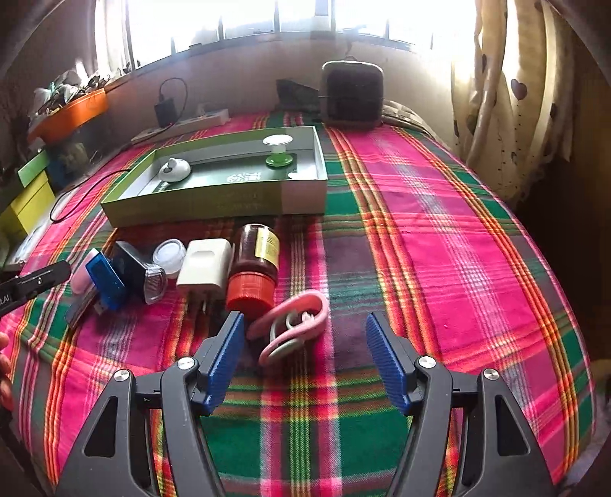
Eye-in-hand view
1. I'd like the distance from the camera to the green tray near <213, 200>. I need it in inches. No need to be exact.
around 7 inches
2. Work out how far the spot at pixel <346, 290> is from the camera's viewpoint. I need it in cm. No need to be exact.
around 15 centimetres
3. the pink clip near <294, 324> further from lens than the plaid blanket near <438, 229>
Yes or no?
no
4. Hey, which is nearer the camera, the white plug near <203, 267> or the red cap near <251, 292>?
the red cap
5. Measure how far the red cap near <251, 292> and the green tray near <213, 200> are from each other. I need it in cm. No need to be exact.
around 11 centimetres
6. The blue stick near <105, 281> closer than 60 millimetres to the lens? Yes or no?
no
